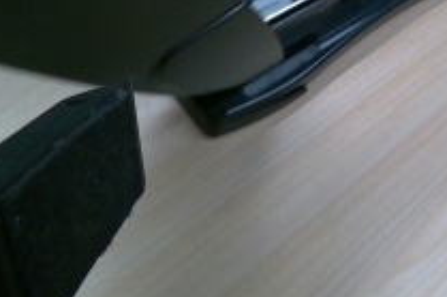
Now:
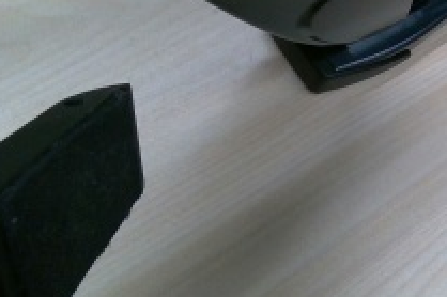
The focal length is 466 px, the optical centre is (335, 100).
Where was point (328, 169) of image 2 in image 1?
[229, 211]
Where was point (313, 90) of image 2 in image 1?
[211, 135]
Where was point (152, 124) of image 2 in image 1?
hidden
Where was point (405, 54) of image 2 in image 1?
[299, 90]
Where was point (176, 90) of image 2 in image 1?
hidden
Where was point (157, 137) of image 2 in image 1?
hidden
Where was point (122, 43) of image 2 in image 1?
[15, 111]
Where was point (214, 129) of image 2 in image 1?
hidden
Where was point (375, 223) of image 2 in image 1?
[279, 258]
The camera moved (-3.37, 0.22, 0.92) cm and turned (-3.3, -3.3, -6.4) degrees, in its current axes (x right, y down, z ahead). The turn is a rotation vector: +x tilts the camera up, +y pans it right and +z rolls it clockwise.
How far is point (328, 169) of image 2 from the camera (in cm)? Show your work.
Same point in image 1: (229, 211)
Lens distortion: small
Without the rotation = (229, 211) rotated by (3.3, 3.3, 6.4) degrees = (248, 171)
Disparity in x = 248 - 328 = -80 px
Pixels from centre = 248 - 335 = -87 px
Depth = (focal length * move right - pixels from centre * move ahead) / disparity = (466 * (-3.37) - (-87) * 0.92) / (-80) = (-1570.42 - (-80.04)) / (-80) = -1490.38 / (-80) = 18.6 cm
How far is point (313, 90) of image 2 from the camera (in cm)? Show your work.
Same point in image 1: (211, 135)
Lens distortion: small
Without the rotation = (211, 135) rotated by (3.3, 3.3, 6.4) degrees = (238, 96)
Disparity in x = 238 - 313 = -75 px
Pixels from centre = 238 - 335 = -97 px
Depth = (focal length * move right - pixels from centre * move ahead) / disparity = (466 * (-3.37) - (-97) * 0.92) / (-75) = (-1570.42 - (-89.24)) / (-75) = -1481.18 / (-75) = 19.7 cm
